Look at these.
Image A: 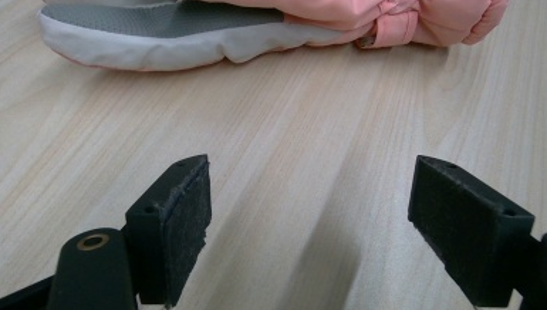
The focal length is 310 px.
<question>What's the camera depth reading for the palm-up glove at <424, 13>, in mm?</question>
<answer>about 146mm</answer>
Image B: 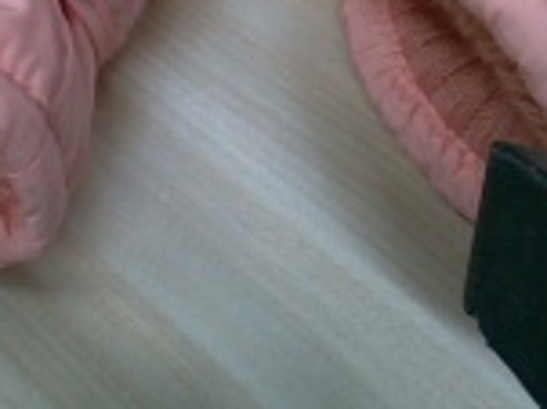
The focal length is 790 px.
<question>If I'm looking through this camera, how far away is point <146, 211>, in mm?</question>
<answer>about 147mm</answer>
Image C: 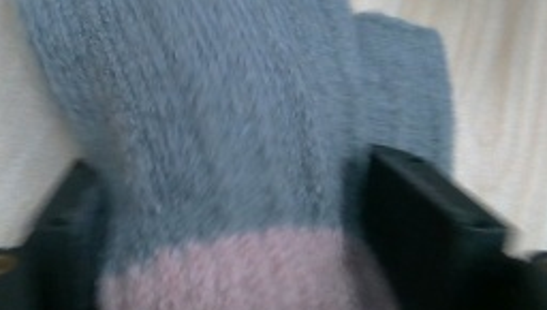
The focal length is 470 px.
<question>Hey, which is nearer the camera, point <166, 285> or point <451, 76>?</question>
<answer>point <166, 285></answer>
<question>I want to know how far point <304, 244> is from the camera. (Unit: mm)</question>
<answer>about 81mm</answer>
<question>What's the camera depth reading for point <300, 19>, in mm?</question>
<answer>about 102mm</answer>
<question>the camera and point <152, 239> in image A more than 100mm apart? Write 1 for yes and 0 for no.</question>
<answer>0</answer>
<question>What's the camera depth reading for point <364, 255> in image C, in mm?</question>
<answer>about 93mm</answer>
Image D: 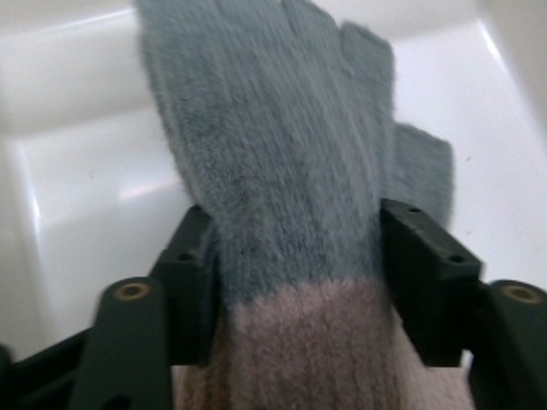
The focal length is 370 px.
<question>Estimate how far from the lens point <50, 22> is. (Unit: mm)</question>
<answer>about 150mm</answer>
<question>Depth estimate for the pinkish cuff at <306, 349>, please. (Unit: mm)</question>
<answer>about 80mm</answer>
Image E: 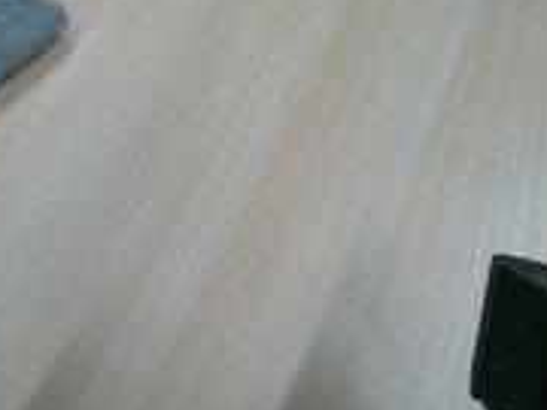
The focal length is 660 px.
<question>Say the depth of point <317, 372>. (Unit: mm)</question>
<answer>about 127mm</answer>
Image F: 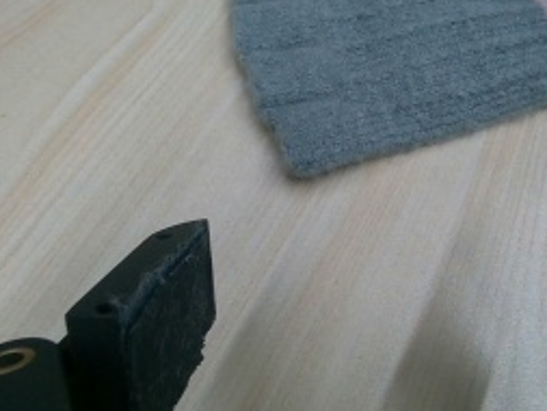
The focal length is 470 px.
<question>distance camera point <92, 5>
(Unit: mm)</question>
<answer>about 175mm</answer>
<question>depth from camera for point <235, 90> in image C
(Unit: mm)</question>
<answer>about 86mm</answer>
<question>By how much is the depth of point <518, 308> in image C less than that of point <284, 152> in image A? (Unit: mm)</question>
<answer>70mm</answer>
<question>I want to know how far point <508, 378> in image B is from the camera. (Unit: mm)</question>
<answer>about 142mm</answer>
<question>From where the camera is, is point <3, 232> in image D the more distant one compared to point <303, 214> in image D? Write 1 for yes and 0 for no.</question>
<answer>1</answer>
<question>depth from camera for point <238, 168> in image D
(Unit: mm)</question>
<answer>about 90mm</answer>
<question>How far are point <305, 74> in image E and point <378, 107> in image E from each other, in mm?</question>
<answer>about 18mm</answer>
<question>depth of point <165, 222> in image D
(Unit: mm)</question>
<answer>about 140mm</answer>
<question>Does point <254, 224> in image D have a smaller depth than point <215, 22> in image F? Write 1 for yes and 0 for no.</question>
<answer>1</answer>
